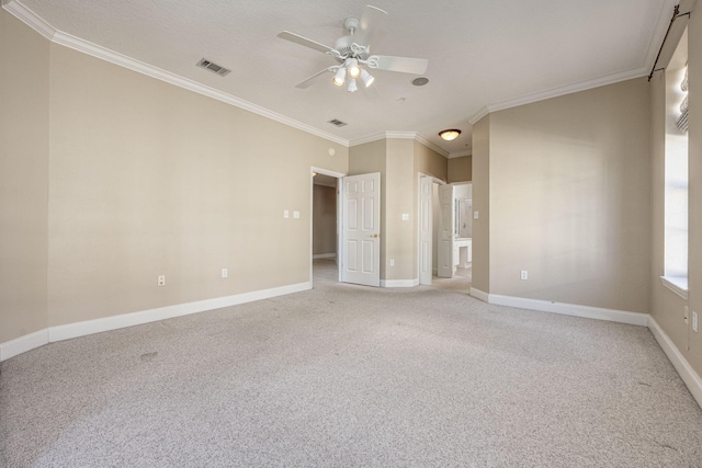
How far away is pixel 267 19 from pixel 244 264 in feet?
9.45

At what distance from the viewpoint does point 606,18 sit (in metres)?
2.39

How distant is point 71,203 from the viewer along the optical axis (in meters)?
2.69

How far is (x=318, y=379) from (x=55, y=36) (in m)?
3.67

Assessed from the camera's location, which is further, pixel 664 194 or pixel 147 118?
pixel 147 118

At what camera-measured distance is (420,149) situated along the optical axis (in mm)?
5520

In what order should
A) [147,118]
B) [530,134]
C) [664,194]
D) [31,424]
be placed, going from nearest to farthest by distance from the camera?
[31,424] → [664,194] → [147,118] → [530,134]

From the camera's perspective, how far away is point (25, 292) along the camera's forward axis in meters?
2.41

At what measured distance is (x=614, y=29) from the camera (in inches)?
99.3

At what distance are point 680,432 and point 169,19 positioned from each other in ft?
14.2

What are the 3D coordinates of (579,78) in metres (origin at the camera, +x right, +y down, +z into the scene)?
(2.59, -1.76, 3.33)

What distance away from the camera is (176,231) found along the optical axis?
11.2 ft

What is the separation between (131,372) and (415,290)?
3864 millimetres

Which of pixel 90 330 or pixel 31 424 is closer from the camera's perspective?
pixel 31 424

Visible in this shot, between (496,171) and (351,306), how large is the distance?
2.69 m

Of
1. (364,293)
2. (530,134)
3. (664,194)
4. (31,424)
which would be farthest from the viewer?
(364,293)

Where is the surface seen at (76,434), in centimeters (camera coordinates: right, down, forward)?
(-133, 97, 142)

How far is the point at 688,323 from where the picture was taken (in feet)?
6.49

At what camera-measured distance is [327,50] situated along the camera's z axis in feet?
7.77

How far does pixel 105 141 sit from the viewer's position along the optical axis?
288cm

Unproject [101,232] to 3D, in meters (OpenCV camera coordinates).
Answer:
(-2.43, -0.01, 2.86)

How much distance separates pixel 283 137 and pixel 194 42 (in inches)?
75.3

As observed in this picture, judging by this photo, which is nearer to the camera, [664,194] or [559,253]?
[664,194]
